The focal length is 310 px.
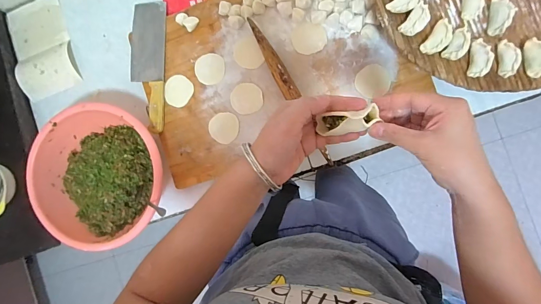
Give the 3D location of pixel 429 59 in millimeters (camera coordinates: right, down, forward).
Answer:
(260, -151, 503)

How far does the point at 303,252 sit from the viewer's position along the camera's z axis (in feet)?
1.194

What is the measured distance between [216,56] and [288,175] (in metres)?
0.415

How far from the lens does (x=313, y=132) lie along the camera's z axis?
1.134 ft

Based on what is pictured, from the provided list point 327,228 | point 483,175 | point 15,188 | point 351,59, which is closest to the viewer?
point 483,175

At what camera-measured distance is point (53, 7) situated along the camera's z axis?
749mm

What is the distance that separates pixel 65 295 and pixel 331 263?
163.6 centimetres

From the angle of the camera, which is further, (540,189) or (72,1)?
(540,189)

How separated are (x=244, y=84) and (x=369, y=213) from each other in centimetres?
35.7

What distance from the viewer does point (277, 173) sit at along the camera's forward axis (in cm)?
31.9

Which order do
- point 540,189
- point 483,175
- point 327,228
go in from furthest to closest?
point 540,189 → point 327,228 → point 483,175

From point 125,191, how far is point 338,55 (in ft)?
1.737

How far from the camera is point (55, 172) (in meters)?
0.688

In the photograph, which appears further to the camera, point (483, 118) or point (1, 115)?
point (483, 118)

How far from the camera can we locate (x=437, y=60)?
1.638 feet

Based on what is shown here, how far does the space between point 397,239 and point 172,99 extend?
0.514 metres

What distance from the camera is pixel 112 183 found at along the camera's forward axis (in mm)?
647

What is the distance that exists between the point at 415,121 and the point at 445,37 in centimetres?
23.1

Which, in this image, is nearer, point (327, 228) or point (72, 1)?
point (327, 228)

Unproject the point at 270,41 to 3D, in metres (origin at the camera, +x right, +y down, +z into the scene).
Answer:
(0.001, -0.231, 0.639)

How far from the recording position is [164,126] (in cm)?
66.9

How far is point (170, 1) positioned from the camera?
0.690 meters

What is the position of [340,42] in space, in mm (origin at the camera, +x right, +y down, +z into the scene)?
(141, -221, 619)
